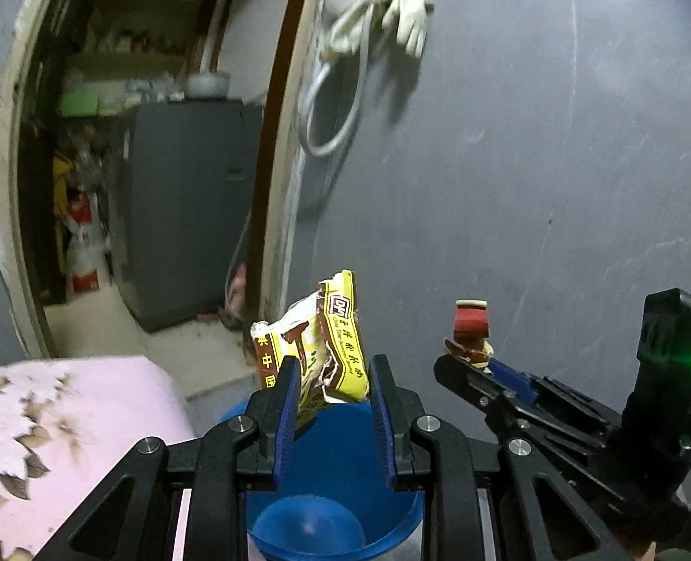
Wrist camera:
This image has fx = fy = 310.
distance camera to the point at (x=229, y=212):
1085 mm
distance from camera to the yellow snack wrapper seen at (x=317, y=347):
133 mm
the point at (x=266, y=514) range from camera:
429 mm
the point at (x=148, y=348) → the point at (x=266, y=514) length:
805 mm
camera range to the point at (x=148, y=348):
953 mm
true distance the point at (x=239, y=160) to the yellow snack wrapper seen at (x=317, y=347):
1090 mm
